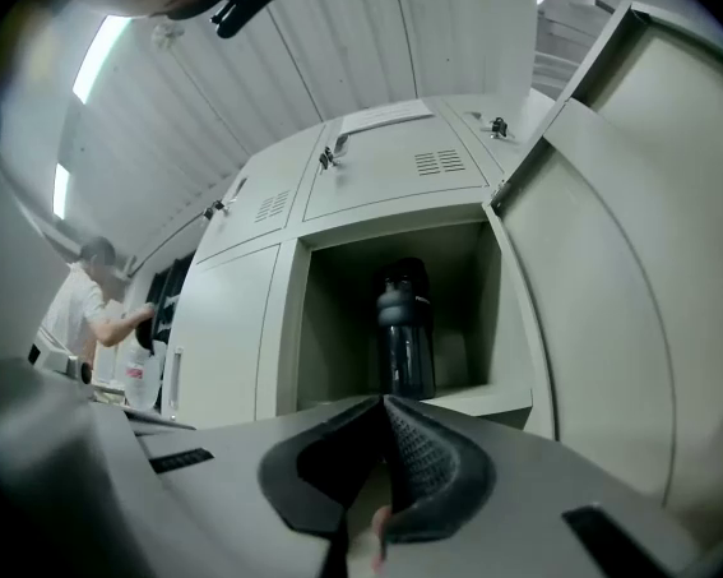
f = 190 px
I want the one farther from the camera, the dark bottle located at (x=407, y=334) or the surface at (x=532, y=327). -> The dark bottle located at (x=407, y=334).
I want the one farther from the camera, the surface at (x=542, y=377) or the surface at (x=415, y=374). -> The surface at (x=415, y=374).
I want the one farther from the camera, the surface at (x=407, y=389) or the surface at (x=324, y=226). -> The surface at (x=324, y=226).
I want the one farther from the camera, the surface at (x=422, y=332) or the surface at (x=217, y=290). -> The surface at (x=217, y=290).
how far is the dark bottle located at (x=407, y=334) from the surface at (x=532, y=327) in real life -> 145 mm.
